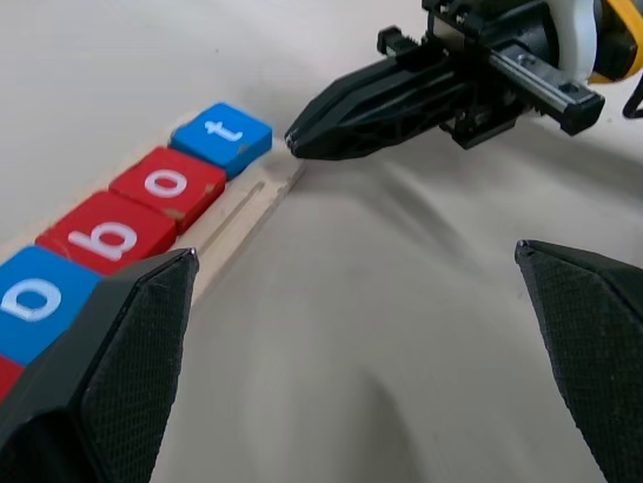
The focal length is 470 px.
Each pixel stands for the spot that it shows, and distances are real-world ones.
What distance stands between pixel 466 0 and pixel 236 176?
111mm

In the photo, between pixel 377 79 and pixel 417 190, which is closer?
pixel 377 79

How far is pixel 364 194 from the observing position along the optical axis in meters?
0.200

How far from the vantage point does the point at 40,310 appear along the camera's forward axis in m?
0.119

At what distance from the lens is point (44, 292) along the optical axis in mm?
123

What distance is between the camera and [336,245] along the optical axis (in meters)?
0.175

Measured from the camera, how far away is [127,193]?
0.519 feet

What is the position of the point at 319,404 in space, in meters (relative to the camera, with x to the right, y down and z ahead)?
(0.000, 0.045, 0.129)

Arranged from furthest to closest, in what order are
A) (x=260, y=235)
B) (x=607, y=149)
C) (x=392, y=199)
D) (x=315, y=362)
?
(x=607, y=149)
(x=392, y=199)
(x=260, y=235)
(x=315, y=362)

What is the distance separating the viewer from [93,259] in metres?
0.136

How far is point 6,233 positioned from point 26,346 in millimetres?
56

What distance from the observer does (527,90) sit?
0.522 feet

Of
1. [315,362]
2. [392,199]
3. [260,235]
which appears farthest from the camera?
[392,199]

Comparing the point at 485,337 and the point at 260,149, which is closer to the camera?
the point at 485,337

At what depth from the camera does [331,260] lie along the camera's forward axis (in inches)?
6.67

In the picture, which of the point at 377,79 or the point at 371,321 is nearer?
the point at 371,321

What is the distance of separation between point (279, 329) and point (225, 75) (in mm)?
159

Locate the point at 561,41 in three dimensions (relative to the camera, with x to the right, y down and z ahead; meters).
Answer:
(0.090, -0.075, 0.173)

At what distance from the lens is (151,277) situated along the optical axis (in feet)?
0.268

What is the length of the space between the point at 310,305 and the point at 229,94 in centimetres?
13.3

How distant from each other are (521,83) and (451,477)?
128 mm

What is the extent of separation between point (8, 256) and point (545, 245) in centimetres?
14.7

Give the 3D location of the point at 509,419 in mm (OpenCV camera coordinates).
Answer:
(55, 52, 136)
